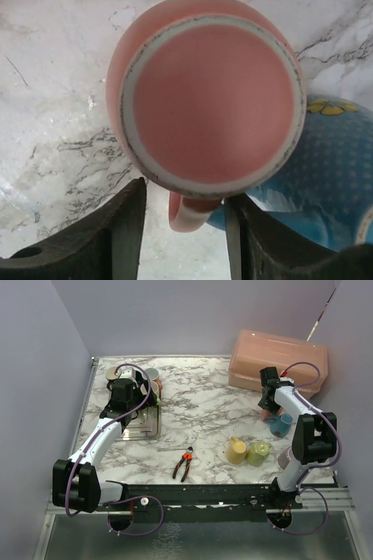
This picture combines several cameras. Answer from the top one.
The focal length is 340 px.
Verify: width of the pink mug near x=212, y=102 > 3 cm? yes
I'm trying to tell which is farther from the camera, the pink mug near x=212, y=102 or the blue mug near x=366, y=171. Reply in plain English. When the pink mug near x=212, y=102 and the blue mug near x=366, y=171 are compared by camera distance, the farther is the blue mug.
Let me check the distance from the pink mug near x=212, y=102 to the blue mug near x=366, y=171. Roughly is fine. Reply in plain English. As the crow flies, the pink mug near x=212, y=102 to the blue mug near x=366, y=171 is 7 cm.
